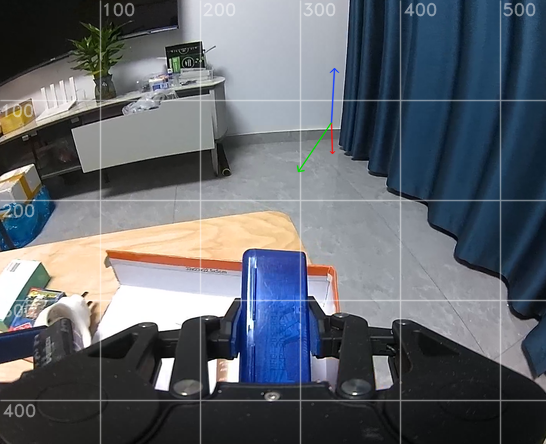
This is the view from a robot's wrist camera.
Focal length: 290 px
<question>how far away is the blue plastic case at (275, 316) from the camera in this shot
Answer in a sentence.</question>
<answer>The blue plastic case at (275, 316) is at a depth of 114 mm.</answer>
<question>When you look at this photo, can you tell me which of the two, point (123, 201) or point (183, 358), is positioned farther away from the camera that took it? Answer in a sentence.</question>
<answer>Given point (123, 201) and point (183, 358), the farther one from the lens is point (123, 201).</answer>
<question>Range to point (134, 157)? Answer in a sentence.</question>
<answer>The camera sees point (134, 157) at a depth of 1088 mm.</answer>
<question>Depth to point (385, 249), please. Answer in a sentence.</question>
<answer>Point (385, 249) sits 939 mm from the camera.</answer>
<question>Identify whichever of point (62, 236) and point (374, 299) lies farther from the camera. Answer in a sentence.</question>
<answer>Between point (62, 236) and point (374, 299), the object deeper in the scene is point (62, 236).</answer>
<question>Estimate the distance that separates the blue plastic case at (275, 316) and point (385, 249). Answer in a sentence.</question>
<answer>The direct distance between the blue plastic case at (275, 316) and point (385, 249) works out to 913 mm.</answer>
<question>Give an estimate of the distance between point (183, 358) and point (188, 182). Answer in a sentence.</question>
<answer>The actual distance between point (183, 358) and point (188, 182) is close to 1310 mm.</answer>
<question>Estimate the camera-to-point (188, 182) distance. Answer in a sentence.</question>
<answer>The camera sees point (188, 182) at a depth of 1305 mm.</answer>
